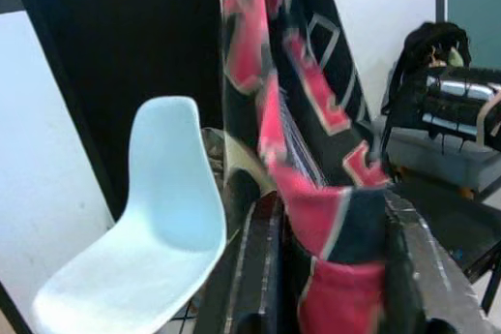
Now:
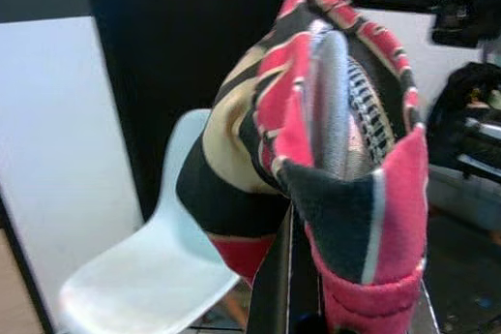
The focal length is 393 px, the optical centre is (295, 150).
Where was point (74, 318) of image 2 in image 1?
[51, 326]
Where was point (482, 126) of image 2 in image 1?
[441, 84]
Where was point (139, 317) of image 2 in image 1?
[121, 315]
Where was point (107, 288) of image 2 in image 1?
[84, 291]
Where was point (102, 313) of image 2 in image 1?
[81, 317]
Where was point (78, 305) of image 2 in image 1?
[55, 313]
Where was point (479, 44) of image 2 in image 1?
moved
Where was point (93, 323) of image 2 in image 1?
[73, 329]
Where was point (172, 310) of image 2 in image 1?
[154, 304]
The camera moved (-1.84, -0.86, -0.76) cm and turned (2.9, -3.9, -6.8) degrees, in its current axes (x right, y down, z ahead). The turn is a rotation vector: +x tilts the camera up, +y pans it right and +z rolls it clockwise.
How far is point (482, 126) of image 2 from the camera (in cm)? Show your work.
Match in image 1: (441, 84)
Lens distortion: small
Without the rotation = (441, 84) rotated by (-2.9, 3.9, 6.8) degrees = (477, 122)
Shift in x = 477 − 482 = -5 px, too small to triangulate
Depth by eye ≈ 108.0 cm
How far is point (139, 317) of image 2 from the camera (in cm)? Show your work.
Match in image 1: (121, 315)
Lens distortion: small
Without the rotation = (121, 315) rotated by (-2.9, 3.9, 6.8) degrees = (130, 313)
Shift in x = 130 − 139 = -9 px, too small to triangulate
Depth by eye ≈ 84.2 cm
